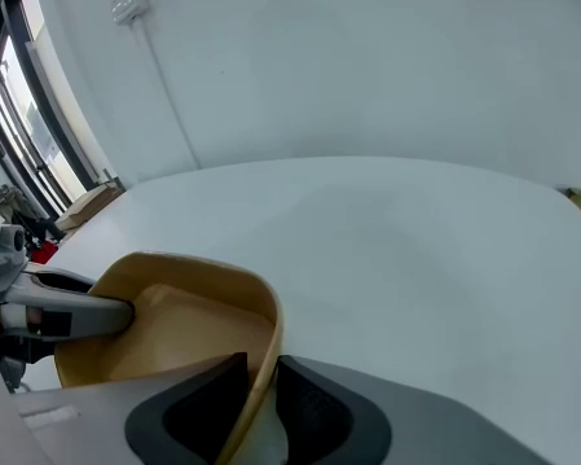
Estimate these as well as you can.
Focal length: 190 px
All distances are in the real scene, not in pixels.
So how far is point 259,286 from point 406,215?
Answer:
7.0 inches.
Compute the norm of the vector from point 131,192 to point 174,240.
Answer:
18.8 inches.
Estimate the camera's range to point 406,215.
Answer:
8.0 inches.
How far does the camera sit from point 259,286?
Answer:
4.6 inches.
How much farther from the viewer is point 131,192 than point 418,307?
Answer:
15.8 inches.
